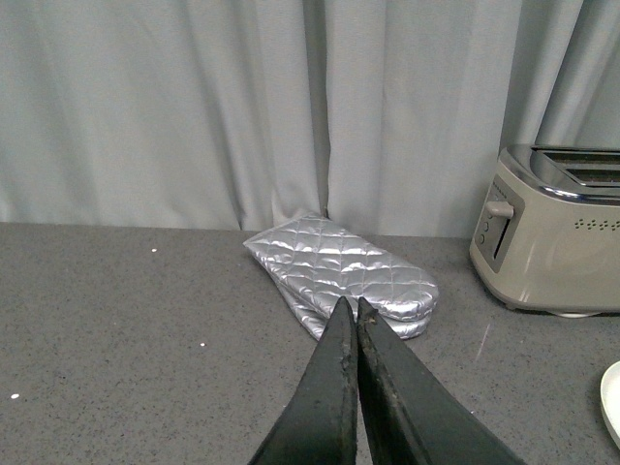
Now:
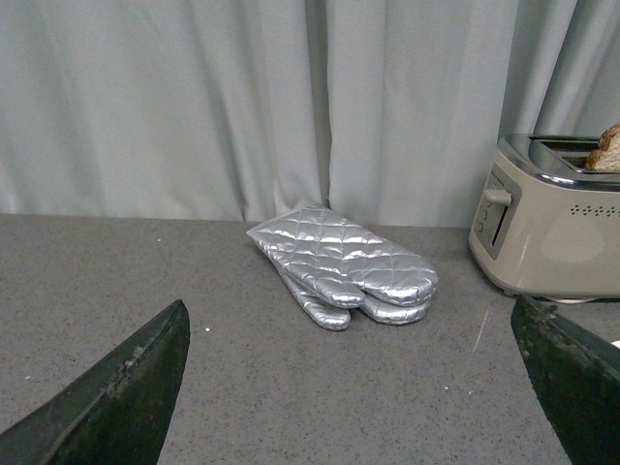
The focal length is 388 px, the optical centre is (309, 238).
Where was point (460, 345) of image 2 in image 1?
[462, 361]
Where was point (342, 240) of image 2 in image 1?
[341, 252]
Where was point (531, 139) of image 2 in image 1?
[533, 149]
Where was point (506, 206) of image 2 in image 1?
[508, 219]
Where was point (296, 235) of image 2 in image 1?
[294, 246]
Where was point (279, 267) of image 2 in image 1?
[276, 280]
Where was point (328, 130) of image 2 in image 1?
[327, 139]
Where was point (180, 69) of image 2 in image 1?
[176, 76]
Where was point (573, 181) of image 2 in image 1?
[576, 195]
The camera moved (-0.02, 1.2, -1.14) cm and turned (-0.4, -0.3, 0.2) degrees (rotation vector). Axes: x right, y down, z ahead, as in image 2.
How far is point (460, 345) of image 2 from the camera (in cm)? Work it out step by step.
In image 1: (462, 361)
Lens distortion: small
With the camera's turn undone = (462, 361) rotated by (0.4, 0.3, -0.2) degrees = (464, 358)
Disparity in y = 358 − 345 = 13 px
Pixels from centre = 358 − 238 = 120 px
Depth = (focal length × move down − pixels from centre × move ahead) ÷ disparity = (388 × 1.2 − 120 × (-1.14)) ÷ 13 = (465.6 − (-136.8)) ÷ 13 = 602.4 ÷ 13 = 46.3 cm
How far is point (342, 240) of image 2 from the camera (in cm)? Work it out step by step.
In image 1: (341, 252)
Lens distortion: small
With the camera's turn undone = (341, 252) rotated by (0.4, 0.3, -0.2) degrees = (343, 249)
Disparity in y = 249 − 240 = 9 px, too small to triangulate
Depth ≈ 58.8 cm
